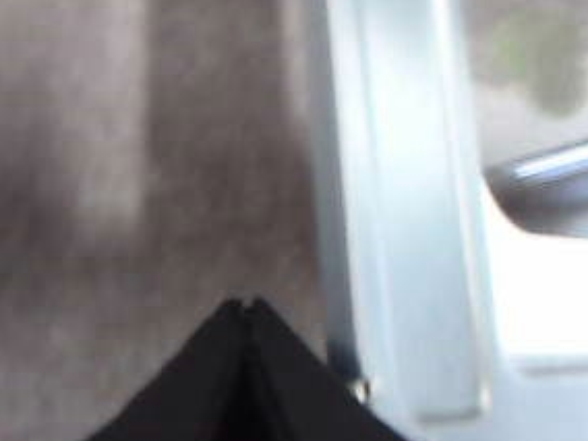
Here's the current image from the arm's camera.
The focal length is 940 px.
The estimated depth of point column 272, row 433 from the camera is 10.0 cm.
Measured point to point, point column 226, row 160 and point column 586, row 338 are 7.1 cm apart.
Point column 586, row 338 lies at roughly 15.9 cm from the camera.
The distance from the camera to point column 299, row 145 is 19.5 cm.
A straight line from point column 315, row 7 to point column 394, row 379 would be 5.2 cm long.
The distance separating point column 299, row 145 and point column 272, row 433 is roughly 10.2 cm.
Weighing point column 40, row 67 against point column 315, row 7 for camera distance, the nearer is point column 315, row 7.
